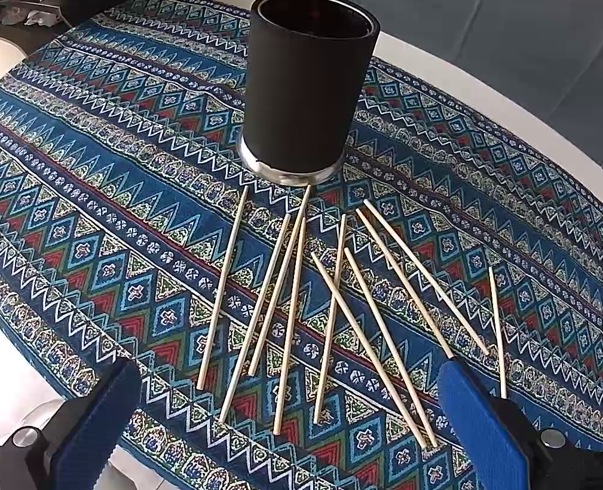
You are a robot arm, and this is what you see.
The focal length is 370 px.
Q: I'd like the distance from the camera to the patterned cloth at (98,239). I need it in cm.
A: 30.8 cm
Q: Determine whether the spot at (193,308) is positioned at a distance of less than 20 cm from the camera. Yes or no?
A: No
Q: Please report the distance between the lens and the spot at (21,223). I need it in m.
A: 0.302 m
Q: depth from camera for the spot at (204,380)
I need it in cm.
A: 26.1 cm
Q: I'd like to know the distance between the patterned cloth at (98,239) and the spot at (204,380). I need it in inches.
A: 6.5 in
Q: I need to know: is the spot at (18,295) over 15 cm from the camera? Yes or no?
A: Yes
